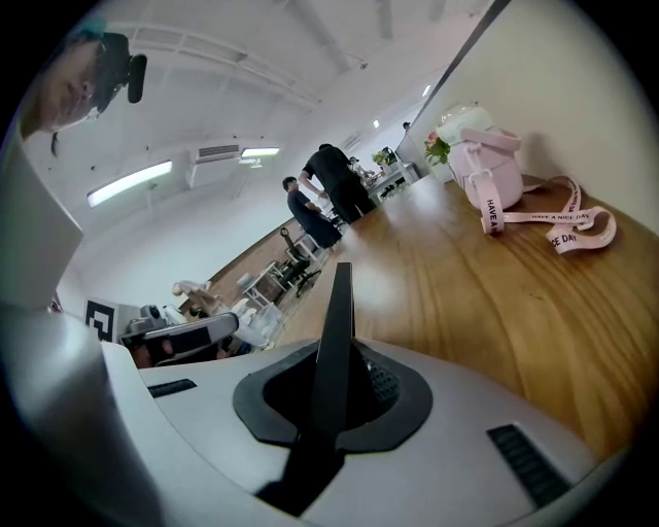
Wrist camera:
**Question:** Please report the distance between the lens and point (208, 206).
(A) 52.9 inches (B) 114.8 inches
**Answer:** (B)

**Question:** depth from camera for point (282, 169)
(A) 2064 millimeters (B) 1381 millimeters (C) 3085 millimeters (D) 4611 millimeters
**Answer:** (D)

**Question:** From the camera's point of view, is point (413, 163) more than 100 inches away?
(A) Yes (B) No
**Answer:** (B)

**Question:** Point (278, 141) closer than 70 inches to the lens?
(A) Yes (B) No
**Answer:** (B)

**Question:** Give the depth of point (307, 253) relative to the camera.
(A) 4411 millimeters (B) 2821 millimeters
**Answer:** (A)

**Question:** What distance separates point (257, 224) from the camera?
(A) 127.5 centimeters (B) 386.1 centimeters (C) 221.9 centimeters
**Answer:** (B)

